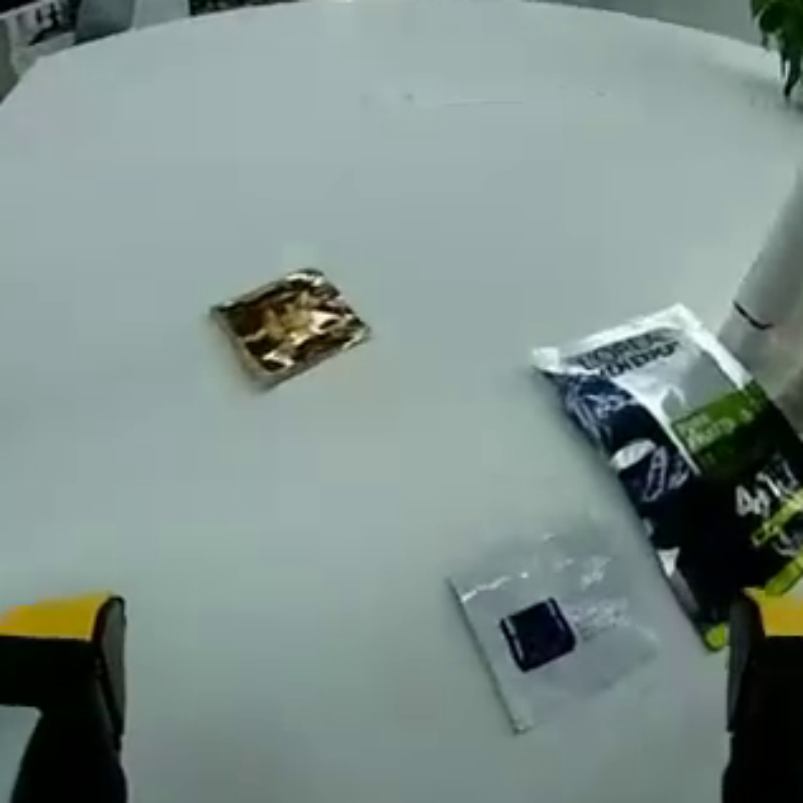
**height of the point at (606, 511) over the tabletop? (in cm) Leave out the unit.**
0.0

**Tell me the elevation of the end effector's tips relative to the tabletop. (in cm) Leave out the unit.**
6.4

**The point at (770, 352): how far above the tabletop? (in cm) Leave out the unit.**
1.8

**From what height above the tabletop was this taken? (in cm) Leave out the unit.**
19.1

